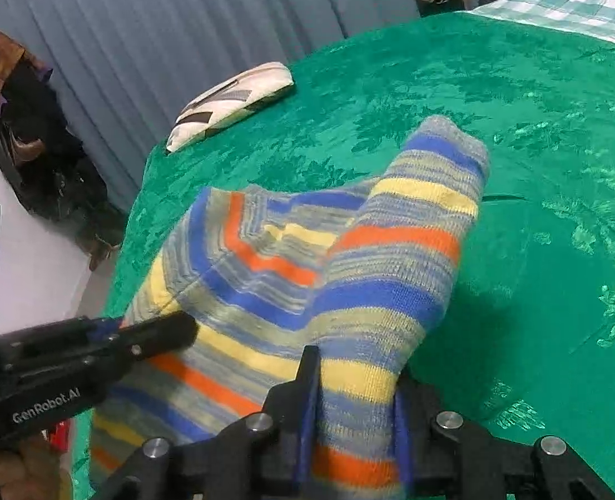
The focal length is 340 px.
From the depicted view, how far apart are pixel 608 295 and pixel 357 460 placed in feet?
0.68

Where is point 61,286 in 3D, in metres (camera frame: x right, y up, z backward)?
(-1.514, -0.195, -1.680)

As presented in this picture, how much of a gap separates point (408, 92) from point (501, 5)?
1036 millimetres

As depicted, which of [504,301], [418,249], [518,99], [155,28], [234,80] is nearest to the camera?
[418,249]

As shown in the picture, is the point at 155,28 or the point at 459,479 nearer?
the point at 459,479

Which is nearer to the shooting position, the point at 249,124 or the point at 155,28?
the point at 249,124

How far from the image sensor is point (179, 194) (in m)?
0.61

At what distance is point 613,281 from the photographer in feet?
0.55

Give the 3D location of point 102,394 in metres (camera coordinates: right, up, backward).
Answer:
(-0.090, -0.059, -0.117)

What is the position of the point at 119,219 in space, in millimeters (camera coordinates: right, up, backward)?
(-1284, 213, -2065)

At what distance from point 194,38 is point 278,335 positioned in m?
2.07

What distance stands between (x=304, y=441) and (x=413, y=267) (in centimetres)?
6.2

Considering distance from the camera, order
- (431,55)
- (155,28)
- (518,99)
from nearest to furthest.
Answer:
(518,99), (431,55), (155,28)

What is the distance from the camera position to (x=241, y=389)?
0.15 m

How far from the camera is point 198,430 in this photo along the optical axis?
14.9cm

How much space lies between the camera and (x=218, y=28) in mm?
1637

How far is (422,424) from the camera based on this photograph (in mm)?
74

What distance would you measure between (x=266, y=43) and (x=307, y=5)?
0.33m

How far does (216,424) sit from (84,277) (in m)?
2.25

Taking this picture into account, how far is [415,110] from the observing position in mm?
468

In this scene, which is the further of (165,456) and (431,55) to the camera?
(431,55)

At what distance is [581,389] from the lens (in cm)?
13.7

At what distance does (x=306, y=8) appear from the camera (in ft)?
5.40
